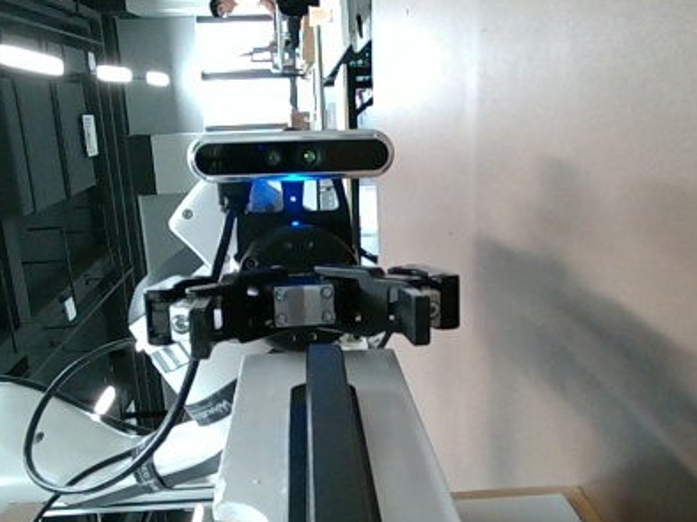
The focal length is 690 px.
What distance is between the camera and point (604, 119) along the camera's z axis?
35.7 cm

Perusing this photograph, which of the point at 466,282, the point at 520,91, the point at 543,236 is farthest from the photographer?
the point at 466,282

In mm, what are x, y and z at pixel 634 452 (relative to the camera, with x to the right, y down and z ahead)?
(141, 95, 332)

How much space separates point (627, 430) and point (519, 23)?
11.57 inches

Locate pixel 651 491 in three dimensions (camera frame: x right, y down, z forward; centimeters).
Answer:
(14.3, 10.8, 31.4)

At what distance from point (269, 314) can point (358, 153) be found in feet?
0.355

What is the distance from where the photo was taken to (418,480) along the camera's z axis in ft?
0.725

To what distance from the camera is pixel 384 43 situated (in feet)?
3.910

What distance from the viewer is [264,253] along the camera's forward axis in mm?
377

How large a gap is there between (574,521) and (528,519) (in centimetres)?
2.4

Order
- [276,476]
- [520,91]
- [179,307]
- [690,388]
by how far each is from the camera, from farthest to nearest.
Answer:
[520,91]
[179,307]
[690,388]
[276,476]

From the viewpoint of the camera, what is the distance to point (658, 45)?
30.0 cm

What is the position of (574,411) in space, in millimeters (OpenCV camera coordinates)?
(136, 91, 407)

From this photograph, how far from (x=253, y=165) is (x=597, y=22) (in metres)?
0.195

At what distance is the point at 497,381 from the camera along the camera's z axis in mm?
572

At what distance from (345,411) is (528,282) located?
285 millimetres

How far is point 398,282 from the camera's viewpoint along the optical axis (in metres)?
0.319

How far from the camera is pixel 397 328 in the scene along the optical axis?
31.6 centimetres

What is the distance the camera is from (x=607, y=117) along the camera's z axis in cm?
35.5

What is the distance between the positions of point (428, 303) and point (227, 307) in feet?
0.311

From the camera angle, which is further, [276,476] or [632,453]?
[632,453]

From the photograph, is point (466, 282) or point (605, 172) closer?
point (605, 172)
